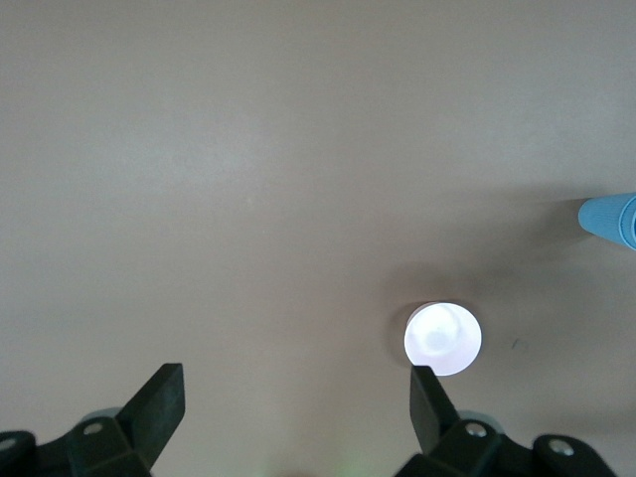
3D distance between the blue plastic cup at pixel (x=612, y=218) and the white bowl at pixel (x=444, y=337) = 291 millimetres.
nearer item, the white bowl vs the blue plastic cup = The blue plastic cup.
